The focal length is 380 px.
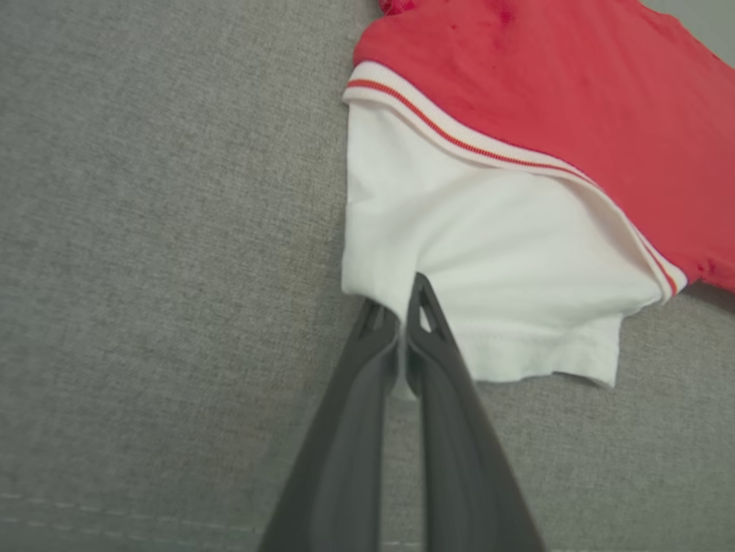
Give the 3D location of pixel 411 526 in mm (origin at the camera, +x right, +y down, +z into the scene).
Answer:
(13, 74, 110)

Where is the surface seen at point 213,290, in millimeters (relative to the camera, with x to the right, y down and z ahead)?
(-43, 4, 107)

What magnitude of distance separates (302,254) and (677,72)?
24.0cm

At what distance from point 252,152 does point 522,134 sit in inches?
4.22

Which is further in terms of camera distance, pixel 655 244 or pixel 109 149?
pixel 655 244

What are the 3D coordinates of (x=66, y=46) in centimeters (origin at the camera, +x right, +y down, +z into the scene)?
(-9.4, -7.1, 11.4)

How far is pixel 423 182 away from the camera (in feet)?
0.435

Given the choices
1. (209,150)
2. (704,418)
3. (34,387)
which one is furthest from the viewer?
(704,418)

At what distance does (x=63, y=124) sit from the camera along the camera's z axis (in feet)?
0.352

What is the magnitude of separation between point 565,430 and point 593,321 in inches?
1.66

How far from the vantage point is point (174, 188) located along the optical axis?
111mm

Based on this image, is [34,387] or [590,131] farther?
[590,131]

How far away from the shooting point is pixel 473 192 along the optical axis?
130 millimetres

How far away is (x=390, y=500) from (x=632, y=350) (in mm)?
111

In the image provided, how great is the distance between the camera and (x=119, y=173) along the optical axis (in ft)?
0.355

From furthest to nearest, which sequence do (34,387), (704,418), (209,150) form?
(704,418)
(209,150)
(34,387)

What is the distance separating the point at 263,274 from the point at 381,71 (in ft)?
0.297

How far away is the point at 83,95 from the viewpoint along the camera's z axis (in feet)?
0.366

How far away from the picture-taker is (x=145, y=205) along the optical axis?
0.108 metres

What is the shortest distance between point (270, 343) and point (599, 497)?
126 millimetres

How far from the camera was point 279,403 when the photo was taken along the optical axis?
0.107m

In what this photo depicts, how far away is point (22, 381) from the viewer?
92mm

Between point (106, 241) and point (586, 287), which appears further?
point (586, 287)
